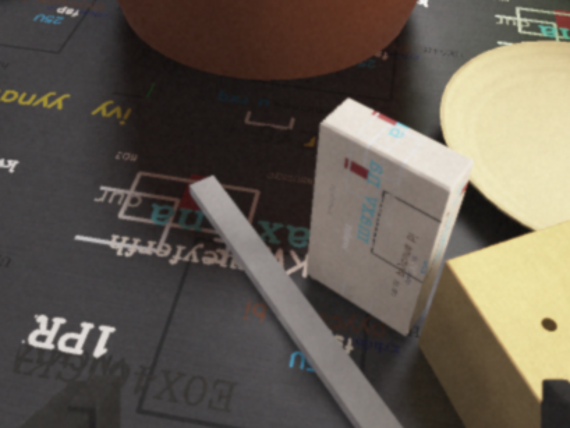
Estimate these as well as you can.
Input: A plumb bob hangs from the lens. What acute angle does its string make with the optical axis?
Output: Approximately 39°
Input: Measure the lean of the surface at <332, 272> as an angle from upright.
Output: Approximately 0°
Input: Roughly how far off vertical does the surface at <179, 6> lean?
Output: Approximately 13°
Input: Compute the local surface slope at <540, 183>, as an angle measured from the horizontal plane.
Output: Approximately 0°
